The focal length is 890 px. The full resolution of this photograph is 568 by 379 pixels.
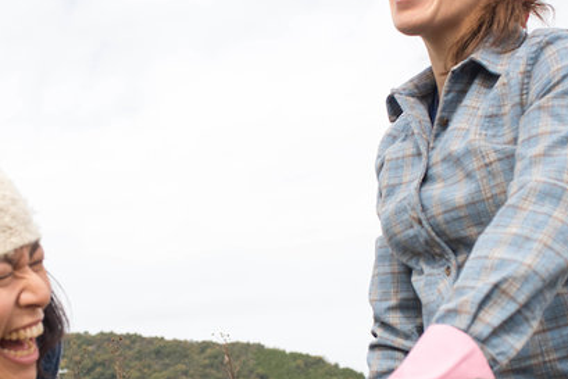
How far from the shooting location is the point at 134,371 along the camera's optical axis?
4778 millimetres

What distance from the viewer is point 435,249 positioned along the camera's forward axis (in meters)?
1.69

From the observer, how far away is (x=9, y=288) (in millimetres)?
1461

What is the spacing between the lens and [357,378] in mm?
13130

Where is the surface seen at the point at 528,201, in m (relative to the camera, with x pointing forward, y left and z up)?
(1.40, -0.38, -0.02)

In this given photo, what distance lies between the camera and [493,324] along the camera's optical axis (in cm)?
126

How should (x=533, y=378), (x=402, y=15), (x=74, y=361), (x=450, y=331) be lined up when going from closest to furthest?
(x=450, y=331)
(x=533, y=378)
(x=402, y=15)
(x=74, y=361)

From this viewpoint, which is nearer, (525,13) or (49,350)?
(49,350)

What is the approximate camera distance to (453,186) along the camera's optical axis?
1.66 m

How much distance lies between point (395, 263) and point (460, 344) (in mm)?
640

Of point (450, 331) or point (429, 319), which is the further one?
point (429, 319)

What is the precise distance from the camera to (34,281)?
1.50 metres

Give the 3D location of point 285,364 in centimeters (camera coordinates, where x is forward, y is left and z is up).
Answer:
(1286, -2, -257)

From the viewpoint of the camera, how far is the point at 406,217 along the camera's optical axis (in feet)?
5.68

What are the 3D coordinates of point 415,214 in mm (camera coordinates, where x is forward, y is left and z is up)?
(1709, -250, -50)

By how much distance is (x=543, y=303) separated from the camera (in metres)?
1.35

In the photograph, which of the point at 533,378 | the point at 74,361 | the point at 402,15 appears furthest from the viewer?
the point at 74,361

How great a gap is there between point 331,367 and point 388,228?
11.8 metres

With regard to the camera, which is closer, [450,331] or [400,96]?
[450,331]

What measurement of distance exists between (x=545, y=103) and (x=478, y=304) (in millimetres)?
464

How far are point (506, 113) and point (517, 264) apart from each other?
0.46m

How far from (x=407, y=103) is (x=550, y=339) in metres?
0.63

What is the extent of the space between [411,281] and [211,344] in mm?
9785
